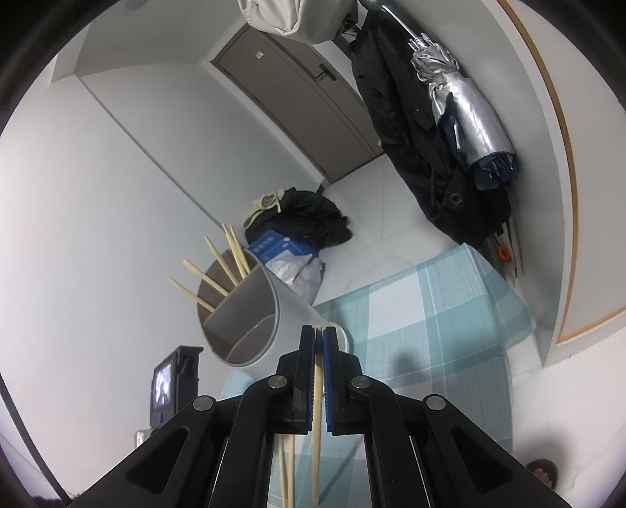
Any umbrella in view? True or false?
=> True.
